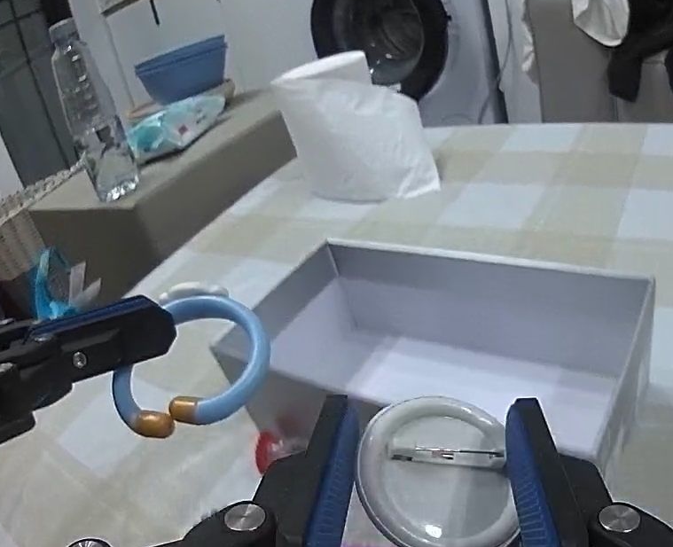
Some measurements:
camera range to the surface at (x=560, y=44) = 106.4 cm
the surface at (x=643, y=230)–the surface at (x=601, y=70) distance = 89.7 cm
distance the surface at (x=598, y=198) to the surface at (x=395, y=85) = 119.7 cm
distance the surface at (x=120, y=312) to the surface at (x=560, y=44) = 117.2 cm
the surface at (x=121, y=351) z-depth = 17.7 cm
the surface at (x=598, y=198) camera depth = 38.4 cm
measured depth of the surface at (x=120, y=312) = 17.9 cm
sensor-to-surface at (x=643, y=230) distance = 33.2 cm
